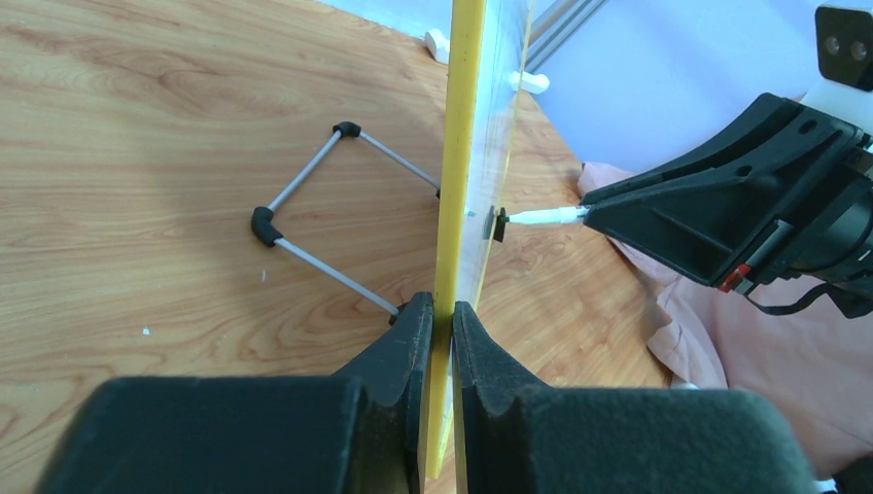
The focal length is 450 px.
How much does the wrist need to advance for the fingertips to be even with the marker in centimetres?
about 10.0 cm
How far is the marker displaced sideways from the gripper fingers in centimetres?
right by 7.1 cm
